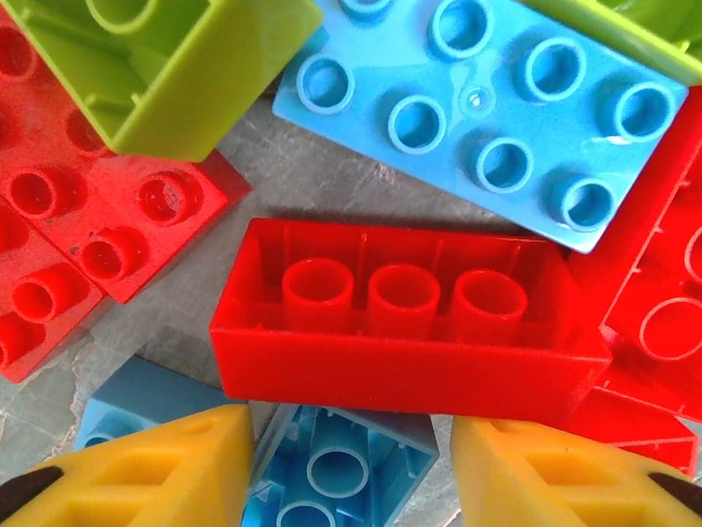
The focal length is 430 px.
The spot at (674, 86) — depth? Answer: About 7.0 centimeters.
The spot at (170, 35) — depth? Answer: About 6.1 centimeters.
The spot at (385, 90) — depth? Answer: About 7.2 centimeters.
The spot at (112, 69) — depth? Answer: About 6.7 centimeters.
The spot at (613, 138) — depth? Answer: About 7.2 centimeters.
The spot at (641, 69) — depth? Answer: About 6.9 centimeters.
